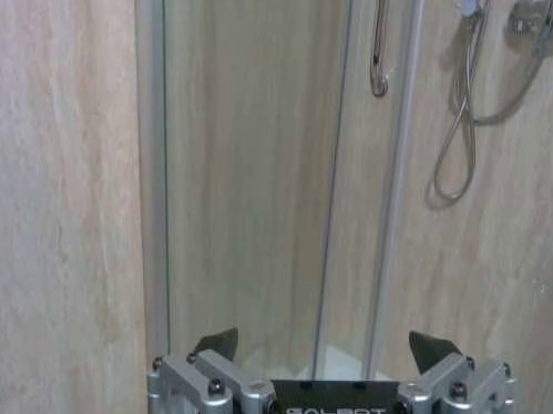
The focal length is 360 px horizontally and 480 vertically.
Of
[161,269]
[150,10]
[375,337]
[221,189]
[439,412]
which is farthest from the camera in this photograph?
[221,189]

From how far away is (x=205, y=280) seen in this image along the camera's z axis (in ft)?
2.866

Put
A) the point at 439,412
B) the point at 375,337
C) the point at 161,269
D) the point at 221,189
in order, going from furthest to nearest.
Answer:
1. the point at 221,189
2. the point at 161,269
3. the point at 375,337
4. the point at 439,412

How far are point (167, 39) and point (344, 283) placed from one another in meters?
1.002

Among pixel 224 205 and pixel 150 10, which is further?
pixel 224 205

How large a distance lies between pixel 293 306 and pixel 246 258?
348 millimetres

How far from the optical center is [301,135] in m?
1.121

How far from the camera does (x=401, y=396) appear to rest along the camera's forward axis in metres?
0.134

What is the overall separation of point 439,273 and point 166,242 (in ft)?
3.071

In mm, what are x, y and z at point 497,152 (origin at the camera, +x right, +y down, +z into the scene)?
(691, -129, 1076)

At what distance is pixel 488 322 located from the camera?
1146 mm

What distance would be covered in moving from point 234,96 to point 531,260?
3.156ft

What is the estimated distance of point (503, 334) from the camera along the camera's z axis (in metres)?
1.120

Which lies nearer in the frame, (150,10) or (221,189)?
(150,10)

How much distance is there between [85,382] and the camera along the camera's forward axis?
69.4 cm

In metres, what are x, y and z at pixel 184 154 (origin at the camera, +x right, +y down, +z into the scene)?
(-0.181, -0.079, 0.746)

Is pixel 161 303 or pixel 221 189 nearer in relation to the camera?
pixel 161 303

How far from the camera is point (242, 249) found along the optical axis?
3.225 feet

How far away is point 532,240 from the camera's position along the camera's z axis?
1.043m

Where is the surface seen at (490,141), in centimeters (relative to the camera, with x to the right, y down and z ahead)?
(67.4, -15.6, 108.4)

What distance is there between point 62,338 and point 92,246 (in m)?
0.127

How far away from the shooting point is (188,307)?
838 mm

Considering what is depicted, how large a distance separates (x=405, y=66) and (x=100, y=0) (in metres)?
0.472
